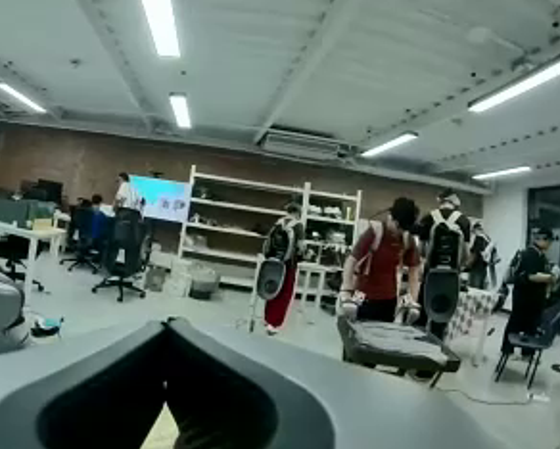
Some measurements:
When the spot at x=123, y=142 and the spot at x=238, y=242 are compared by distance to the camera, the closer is the spot at x=123, y=142.
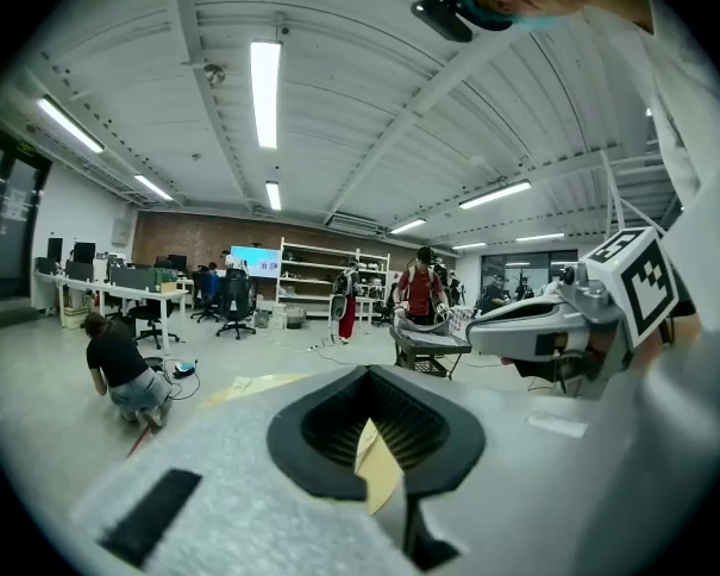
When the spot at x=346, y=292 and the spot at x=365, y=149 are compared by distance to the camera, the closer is the spot at x=365, y=149.
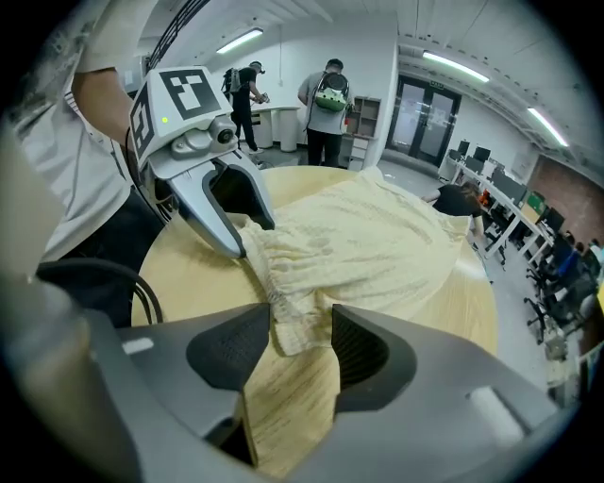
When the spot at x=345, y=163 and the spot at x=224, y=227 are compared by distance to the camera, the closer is the spot at x=224, y=227.
